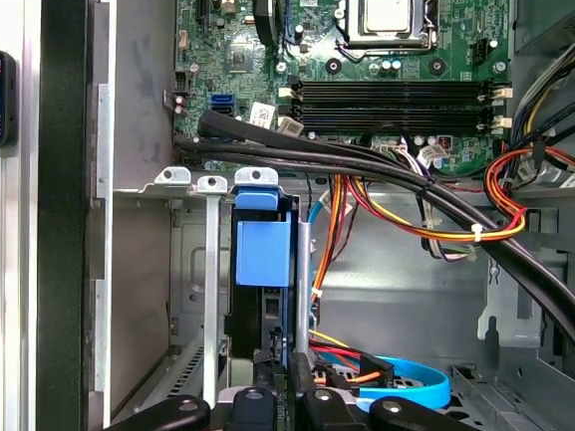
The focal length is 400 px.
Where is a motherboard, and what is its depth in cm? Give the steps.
Location: (357, 57)
Edges: (175, 72), (507, 72)
Apparent size = 507 - 175 = 332 px
Physical size ≈ 24.3 cm
Distance from the camera = focal length · physical size / apparent size = 400 · 24.3 / 332 = 29.3 cm
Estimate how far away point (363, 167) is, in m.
0.229
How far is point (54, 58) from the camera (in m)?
0.147
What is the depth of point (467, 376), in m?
0.295
